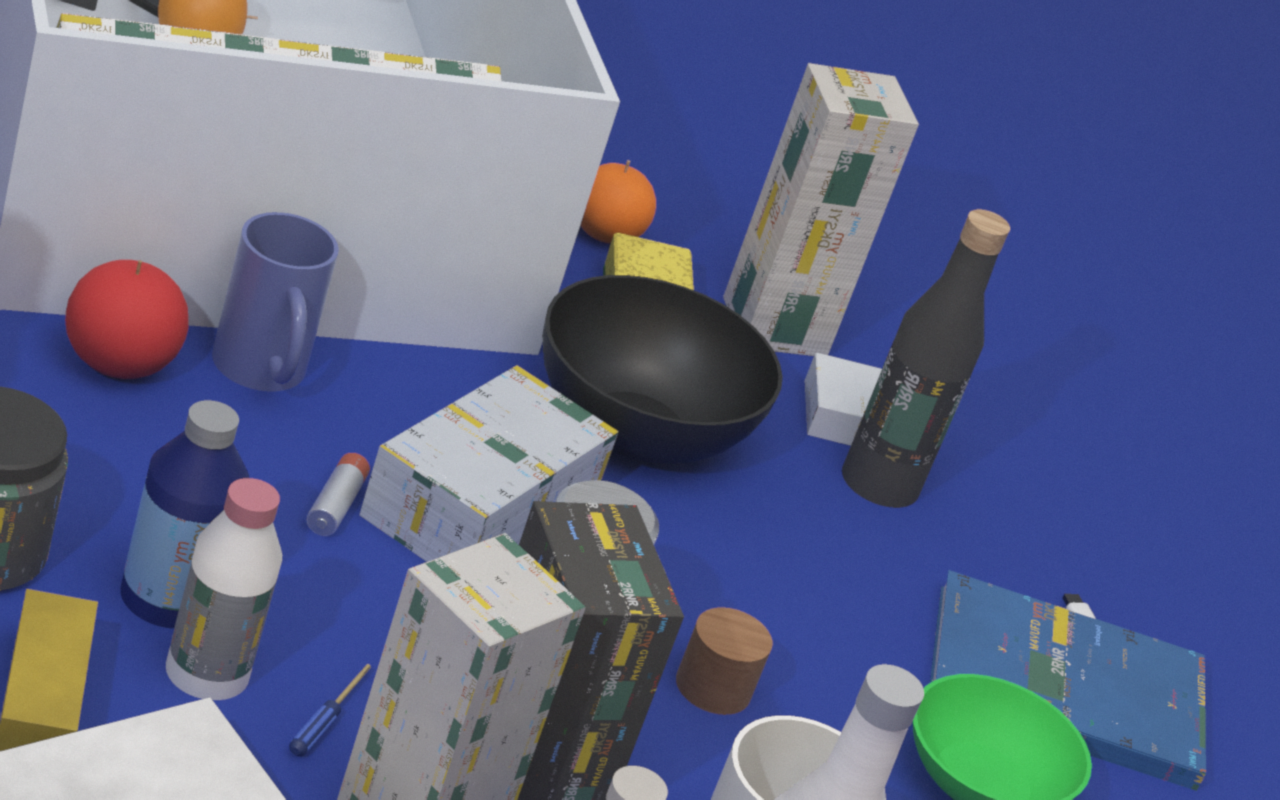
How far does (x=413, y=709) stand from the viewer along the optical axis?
5.242ft

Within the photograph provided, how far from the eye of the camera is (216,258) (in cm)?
200.1

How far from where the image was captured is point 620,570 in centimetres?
166.3

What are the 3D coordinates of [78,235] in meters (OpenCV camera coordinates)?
(-0.380, -0.111, 1.962)

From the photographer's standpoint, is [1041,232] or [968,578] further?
[1041,232]

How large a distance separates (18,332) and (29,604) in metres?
0.325

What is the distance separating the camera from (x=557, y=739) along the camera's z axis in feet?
5.517

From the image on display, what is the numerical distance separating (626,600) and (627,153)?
32.20 inches

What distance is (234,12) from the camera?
2282 mm

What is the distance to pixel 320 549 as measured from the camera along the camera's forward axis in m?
1.875

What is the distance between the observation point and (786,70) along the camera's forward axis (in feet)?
8.516

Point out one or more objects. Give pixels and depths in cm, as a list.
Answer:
- mug [274, 301]: 195.1 cm
- box [483, 465]: 189.4 cm

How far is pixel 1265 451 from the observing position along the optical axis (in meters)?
2.303

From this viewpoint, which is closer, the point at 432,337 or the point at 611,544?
the point at 611,544

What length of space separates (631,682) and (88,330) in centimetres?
48.4

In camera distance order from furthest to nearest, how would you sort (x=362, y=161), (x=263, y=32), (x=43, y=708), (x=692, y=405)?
(x=263, y=32) > (x=692, y=405) > (x=362, y=161) > (x=43, y=708)

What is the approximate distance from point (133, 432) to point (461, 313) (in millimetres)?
278

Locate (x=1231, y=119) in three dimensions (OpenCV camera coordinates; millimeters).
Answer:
(565, -268, 2774)
